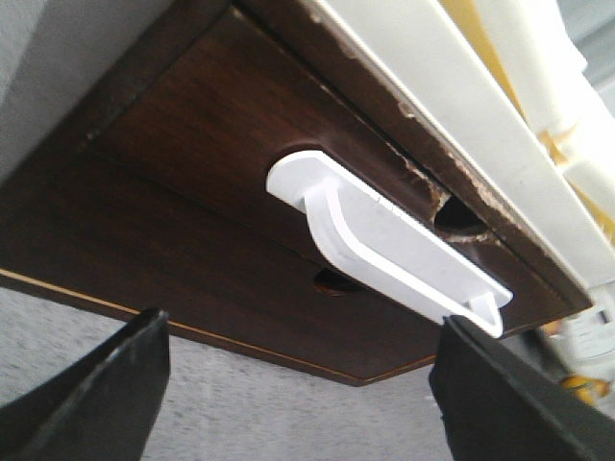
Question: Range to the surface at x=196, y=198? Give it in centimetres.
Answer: Roughly 19.6 centimetres

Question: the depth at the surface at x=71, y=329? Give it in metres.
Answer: Roughly 0.252 metres

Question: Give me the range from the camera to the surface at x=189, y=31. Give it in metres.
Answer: Roughly 0.137 metres

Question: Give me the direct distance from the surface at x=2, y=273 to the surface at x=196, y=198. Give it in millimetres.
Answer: Roughly 108 millimetres

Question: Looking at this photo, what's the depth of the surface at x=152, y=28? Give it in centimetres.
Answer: Roughly 13.6 centimetres

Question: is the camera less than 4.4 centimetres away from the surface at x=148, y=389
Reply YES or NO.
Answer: NO

